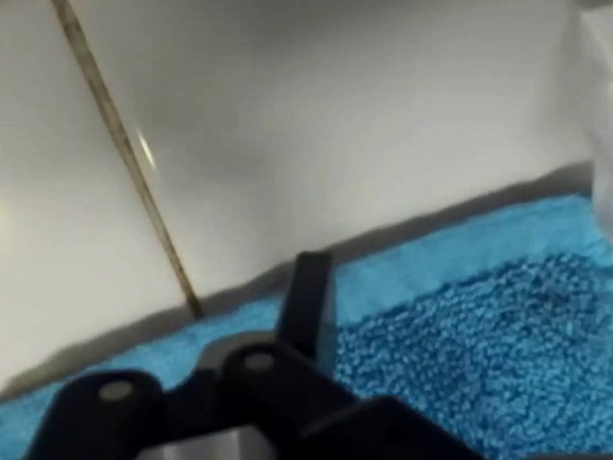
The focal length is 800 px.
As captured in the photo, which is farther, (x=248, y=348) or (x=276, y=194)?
(x=276, y=194)

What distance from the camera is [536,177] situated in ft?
0.577

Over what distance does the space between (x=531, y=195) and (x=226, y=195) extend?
6.7cm

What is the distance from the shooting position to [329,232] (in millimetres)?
173

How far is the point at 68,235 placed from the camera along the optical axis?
0.167 m

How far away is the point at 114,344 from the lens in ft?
0.564

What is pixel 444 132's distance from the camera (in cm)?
17.2

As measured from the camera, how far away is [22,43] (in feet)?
0.527

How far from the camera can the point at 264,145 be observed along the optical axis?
0.169 metres

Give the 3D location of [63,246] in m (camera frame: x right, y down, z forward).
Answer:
(-0.048, 0.003, 0.168)

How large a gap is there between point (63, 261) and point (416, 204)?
0.073 metres

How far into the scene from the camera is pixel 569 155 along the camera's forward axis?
0.176 m

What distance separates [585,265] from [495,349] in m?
0.028

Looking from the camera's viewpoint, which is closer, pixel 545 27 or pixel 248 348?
pixel 248 348

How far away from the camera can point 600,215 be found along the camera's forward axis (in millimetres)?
179

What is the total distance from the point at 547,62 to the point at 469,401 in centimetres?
7.8

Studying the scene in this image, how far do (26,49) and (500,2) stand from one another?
0.318 ft

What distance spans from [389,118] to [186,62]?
0.043 metres

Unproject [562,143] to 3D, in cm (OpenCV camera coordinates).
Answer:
(5.8, -1.9, 17.5)

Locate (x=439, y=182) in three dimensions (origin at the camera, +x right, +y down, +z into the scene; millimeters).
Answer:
(29, -10, 174)
